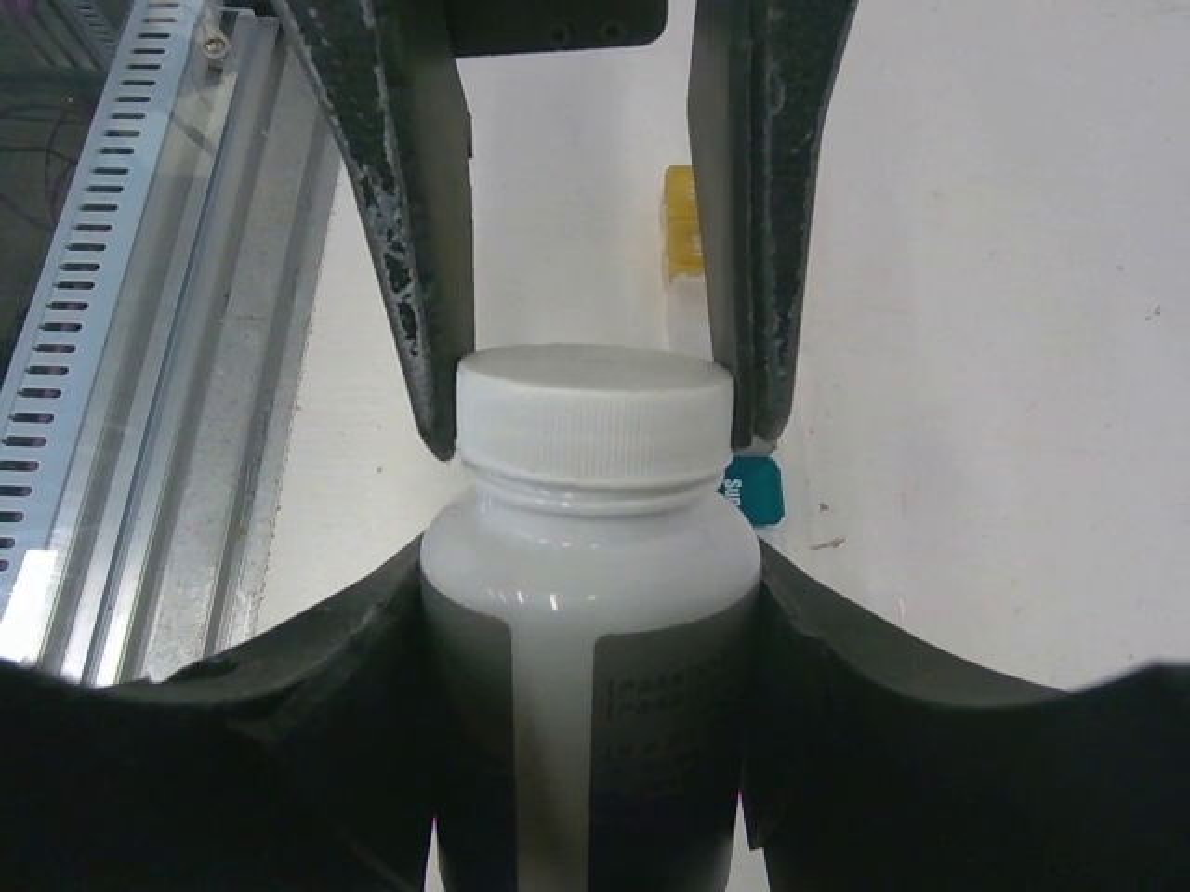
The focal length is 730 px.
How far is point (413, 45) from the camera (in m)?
0.091
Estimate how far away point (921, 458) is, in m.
0.320
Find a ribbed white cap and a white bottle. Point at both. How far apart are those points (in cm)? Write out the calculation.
Ribbed white cap: at (551, 413), depth: about 8.4 cm
White bottle: at (592, 575), depth: about 8.7 cm
Difference in the image plane: about 2.0 cm
Depth difference = 8.7 - 8.4 = 0.3 cm
Straight-line distance = sqrt(difference in the image plane^2 + depth difference^2) = sqrt(2.0^2 + 0.3^2) = 2.0 cm
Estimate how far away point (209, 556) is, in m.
0.294
